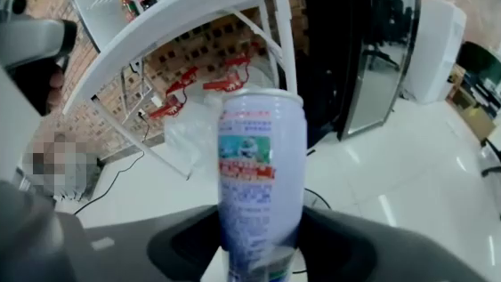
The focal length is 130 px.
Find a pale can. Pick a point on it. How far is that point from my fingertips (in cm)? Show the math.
Where the fingertips would meet: pixel (250, 206), depth: about 10.7 cm
Pale can: pixel (262, 131), depth: about 5.8 cm
Ahead = object depth - fingertip depth = 5.8 - 10.7 = -4.9 cm
Right of the fingertips: about 0.8 cm
Down from the fingertips: about -5.8 cm
Total distance = sqrt(ahead^2 + right^2 + down^2) = sqrt((-4.9)^2 + 0.8^2 + (-5.8)^2) = 7.6 cm
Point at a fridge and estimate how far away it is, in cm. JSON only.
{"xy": [370, 70], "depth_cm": 39.4}
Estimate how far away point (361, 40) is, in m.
0.314
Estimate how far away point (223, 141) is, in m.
0.066
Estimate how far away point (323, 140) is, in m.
0.748
